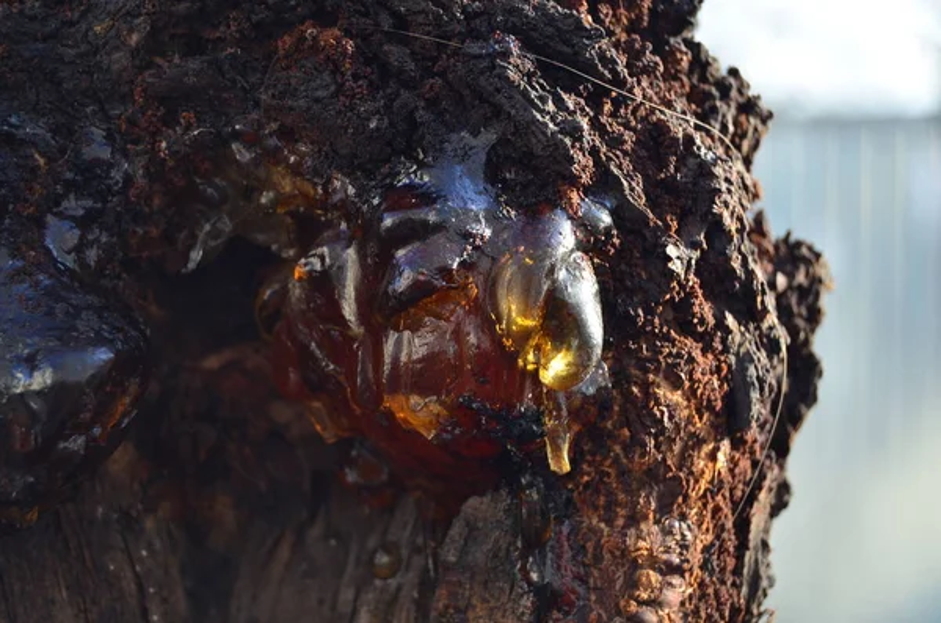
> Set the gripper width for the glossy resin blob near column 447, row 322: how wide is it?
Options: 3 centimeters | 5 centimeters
5 centimeters
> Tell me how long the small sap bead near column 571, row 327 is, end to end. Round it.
2 centimeters
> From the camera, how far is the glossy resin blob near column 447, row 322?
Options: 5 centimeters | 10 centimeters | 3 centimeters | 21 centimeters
21 centimeters
